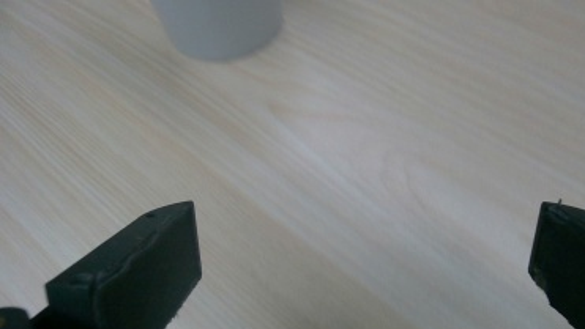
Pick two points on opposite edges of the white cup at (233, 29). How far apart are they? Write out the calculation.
Actual size ≈ 7.0 cm
Endpoints: (166, 29), (278, 29)
Size in pixels = 278 - 166 = 112 px
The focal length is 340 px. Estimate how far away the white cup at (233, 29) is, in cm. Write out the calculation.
Depth = focal length · actual size / size in pixels = 340 · 7.0 / 112 = 21.2 cm
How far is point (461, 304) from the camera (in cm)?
15.6
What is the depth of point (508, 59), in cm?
23.1
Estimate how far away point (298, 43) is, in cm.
23.5
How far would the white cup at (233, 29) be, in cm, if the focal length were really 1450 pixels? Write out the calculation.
Depth = focal length · actual size / size in pixels = 1450 · 7.0 / 112 = 90.6 cm
